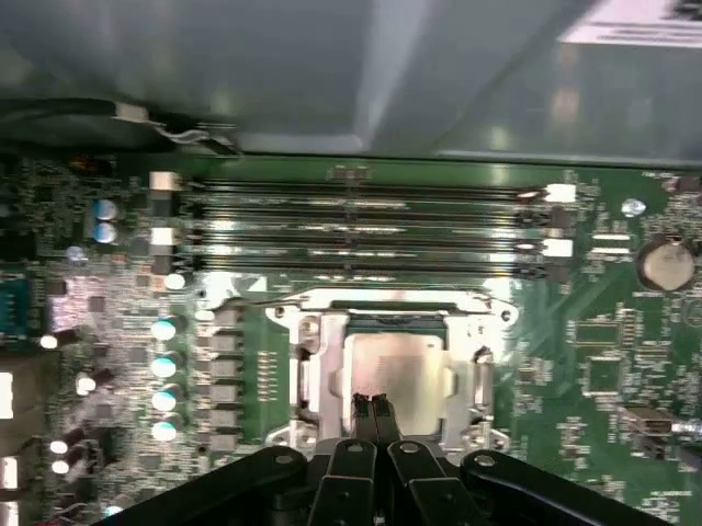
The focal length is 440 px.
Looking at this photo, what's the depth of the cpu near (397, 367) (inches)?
Roughly 6.9 in.

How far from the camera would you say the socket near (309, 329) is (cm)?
Looks like 17.6 cm.

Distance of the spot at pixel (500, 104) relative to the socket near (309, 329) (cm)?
That's roughly 10.8 cm.

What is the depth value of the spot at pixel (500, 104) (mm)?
Its depth is about 112 mm.

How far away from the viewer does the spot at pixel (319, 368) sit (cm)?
I'd estimate 17.7 cm.

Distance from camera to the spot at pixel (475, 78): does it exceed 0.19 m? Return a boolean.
False

